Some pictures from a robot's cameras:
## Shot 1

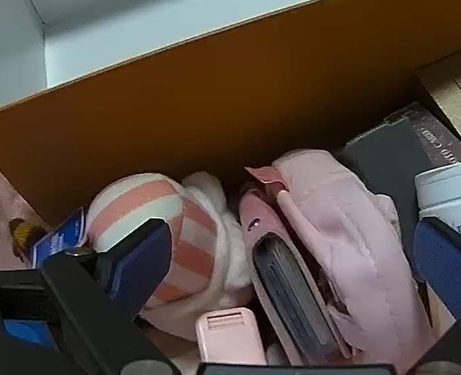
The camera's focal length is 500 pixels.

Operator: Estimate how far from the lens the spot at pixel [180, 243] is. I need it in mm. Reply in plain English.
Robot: About 201 mm from the camera.
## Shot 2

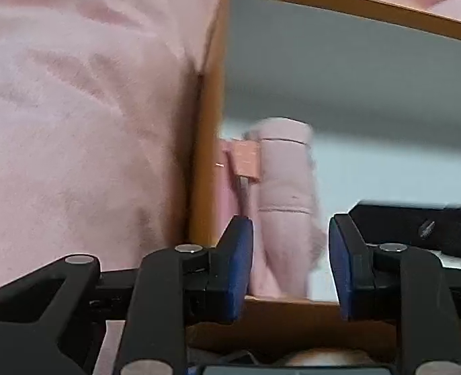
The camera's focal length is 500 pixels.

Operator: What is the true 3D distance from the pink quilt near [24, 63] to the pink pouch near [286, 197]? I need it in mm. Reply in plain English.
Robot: They're about 160 mm apart.
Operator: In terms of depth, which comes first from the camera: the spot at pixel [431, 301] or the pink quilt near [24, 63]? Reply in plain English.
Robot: That would be the spot at pixel [431, 301].
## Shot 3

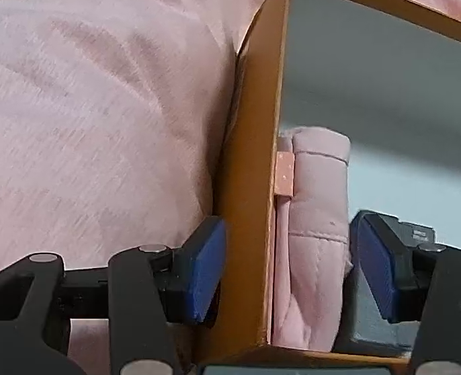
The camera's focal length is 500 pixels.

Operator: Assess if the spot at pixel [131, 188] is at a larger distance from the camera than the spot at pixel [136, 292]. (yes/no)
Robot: yes
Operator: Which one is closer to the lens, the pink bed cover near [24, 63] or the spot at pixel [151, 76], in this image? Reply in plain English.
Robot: It's the pink bed cover near [24, 63].
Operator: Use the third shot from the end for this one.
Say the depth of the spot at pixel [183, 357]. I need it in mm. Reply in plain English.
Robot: Looks like 251 mm.
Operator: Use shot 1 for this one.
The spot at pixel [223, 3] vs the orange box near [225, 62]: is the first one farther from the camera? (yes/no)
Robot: yes
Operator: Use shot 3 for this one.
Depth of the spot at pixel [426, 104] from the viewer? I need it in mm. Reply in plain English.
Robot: 363 mm or so.
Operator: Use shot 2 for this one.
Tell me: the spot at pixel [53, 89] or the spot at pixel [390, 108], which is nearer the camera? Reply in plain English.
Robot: It looks like the spot at pixel [53, 89] is nearer.
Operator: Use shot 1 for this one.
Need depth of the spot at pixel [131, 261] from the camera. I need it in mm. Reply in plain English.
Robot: 118 mm from the camera.
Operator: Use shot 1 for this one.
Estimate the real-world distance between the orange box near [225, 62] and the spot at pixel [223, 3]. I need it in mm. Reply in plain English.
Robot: About 190 mm apart.
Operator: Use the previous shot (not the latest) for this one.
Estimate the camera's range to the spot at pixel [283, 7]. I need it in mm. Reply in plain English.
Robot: 326 mm from the camera.
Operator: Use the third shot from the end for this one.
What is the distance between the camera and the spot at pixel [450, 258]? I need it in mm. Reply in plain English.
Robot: Depth: 113 mm.
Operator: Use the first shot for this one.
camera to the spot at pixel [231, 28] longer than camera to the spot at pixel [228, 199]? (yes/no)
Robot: no
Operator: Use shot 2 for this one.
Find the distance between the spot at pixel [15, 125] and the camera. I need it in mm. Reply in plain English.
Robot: It's roughly 221 mm from the lens.
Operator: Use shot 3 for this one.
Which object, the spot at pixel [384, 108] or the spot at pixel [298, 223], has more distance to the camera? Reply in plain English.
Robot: The spot at pixel [384, 108] is the farther one.
